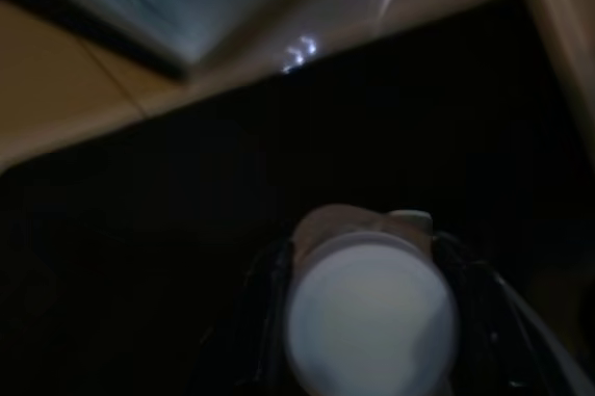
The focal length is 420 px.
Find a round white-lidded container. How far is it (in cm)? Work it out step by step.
Pixel: (370, 324)
Edges: (285, 325), (457, 325)
Span in the image = 457 - 285 = 172 px
Physical span ≈ 3.5 cm
Depth = focal length · physical span / span in the image = 420 · 3.5 / 172 = 8.5 cm
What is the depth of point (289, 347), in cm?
8.4
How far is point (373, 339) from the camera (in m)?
0.08
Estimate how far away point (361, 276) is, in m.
0.08
